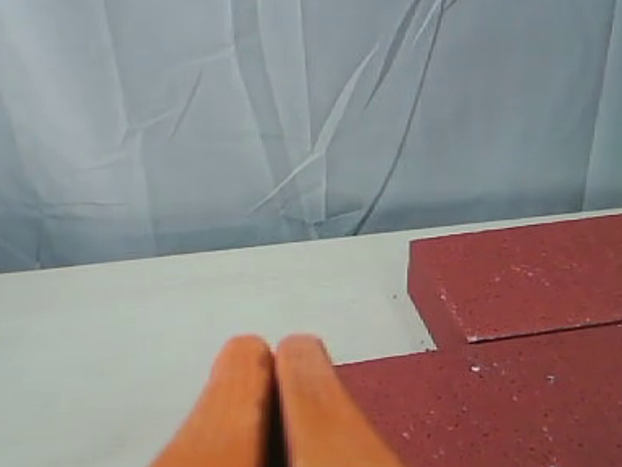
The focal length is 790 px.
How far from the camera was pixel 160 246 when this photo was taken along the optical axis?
708 mm

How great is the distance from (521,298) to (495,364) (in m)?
0.073

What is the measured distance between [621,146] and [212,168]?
1.207 ft

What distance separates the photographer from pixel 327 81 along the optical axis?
25.40 inches

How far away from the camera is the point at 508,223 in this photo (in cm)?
72.7

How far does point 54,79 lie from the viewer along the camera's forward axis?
60.4cm

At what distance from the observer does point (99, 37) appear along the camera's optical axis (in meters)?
0.591

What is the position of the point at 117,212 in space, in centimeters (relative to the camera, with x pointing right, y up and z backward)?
(-16.8, 1.8, -68.1)

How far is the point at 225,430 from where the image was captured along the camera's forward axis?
8.9 cm

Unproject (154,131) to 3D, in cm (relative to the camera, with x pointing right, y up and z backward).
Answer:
(-12.9, 8.4, -64.4)

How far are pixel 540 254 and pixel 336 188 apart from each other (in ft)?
0.620

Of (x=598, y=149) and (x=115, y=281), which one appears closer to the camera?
(x=115, y=281)

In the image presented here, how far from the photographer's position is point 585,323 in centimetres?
53.1

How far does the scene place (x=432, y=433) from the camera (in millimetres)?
451

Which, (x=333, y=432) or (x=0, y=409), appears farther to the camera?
(x=0, y=409)

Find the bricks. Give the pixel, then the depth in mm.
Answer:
(525, 399), 474 mm

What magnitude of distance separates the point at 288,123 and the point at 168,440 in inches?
10.96

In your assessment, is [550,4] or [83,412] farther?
[550,4]
